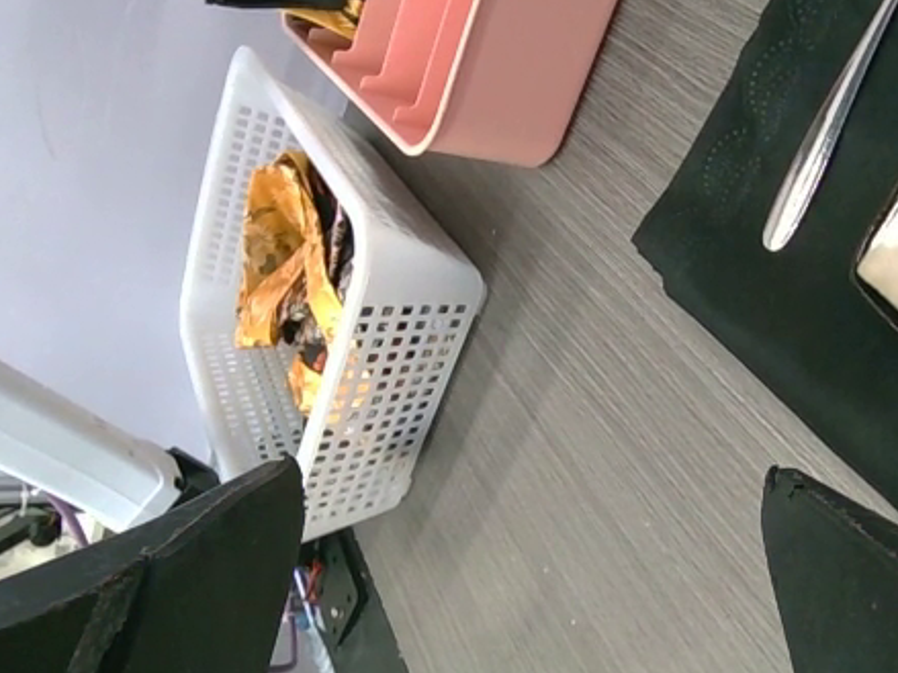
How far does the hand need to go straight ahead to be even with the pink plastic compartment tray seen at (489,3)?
Estimated 287mm.
